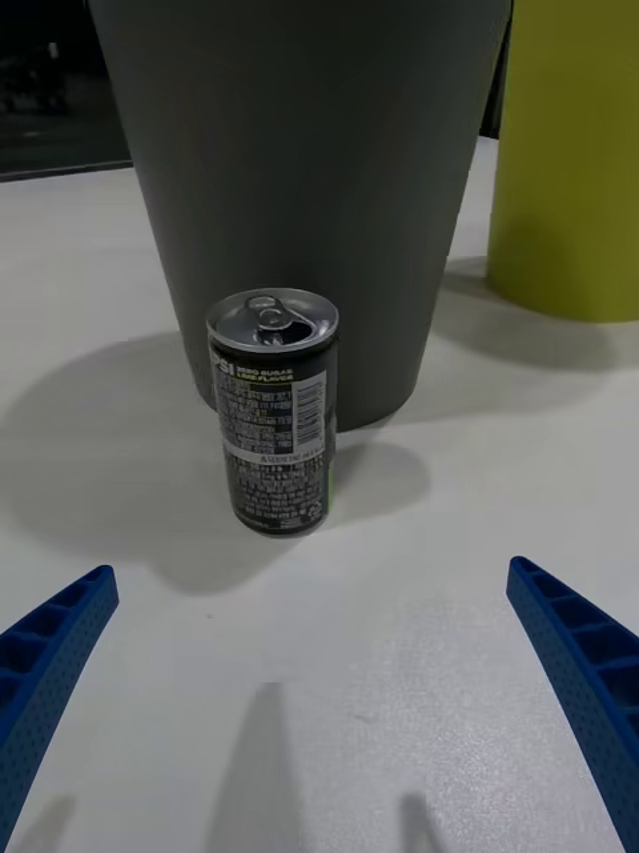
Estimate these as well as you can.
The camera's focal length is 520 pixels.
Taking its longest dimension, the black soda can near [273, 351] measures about 11.2 centimetres.
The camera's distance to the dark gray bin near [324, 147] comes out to 20.7 centimetres.
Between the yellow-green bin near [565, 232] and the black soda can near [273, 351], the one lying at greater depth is the yellow-green bin.
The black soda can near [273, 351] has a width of 5.0 centimetres.
